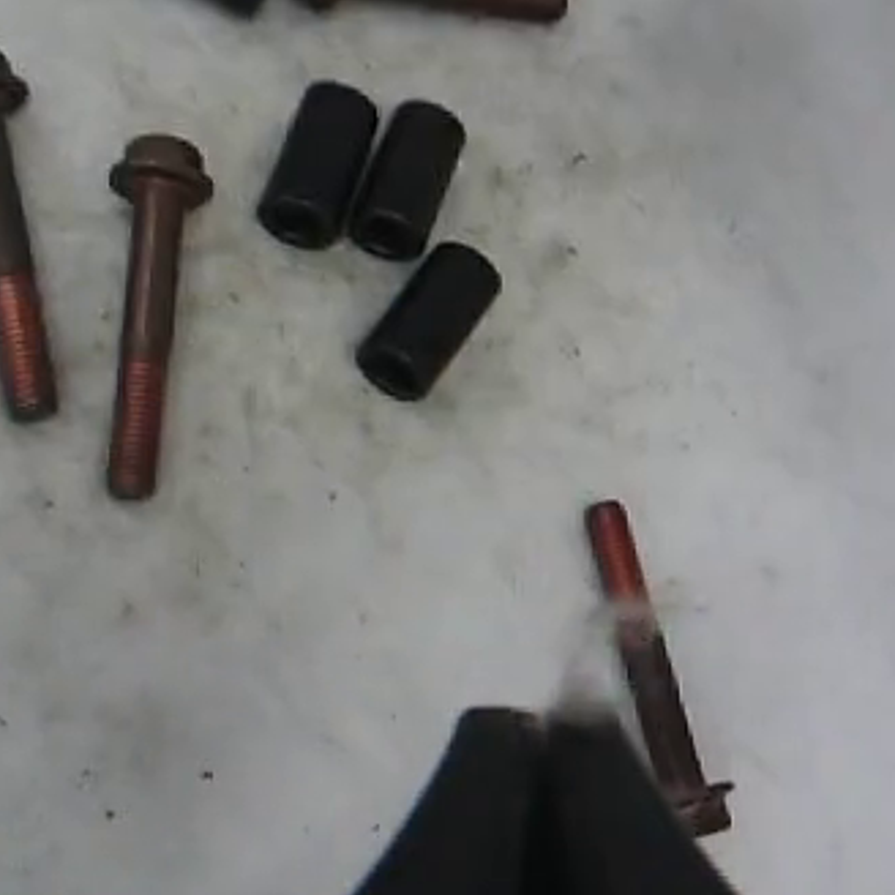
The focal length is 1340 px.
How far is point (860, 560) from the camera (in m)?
0.334
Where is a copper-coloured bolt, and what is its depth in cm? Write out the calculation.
Position in the image: (702, 803)
Endpoints: (588, 509), (711, 830)
Apparent span = sqrt((711 - 588)**2 + (830 - 509)**2) = 344 px
Real span ~ 7.3 cm
Depth = focal length * real span / apparent span = 1340 * 7.3 / 344 = 28.4 cm
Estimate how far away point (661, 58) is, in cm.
36.3
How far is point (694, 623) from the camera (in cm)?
30.6
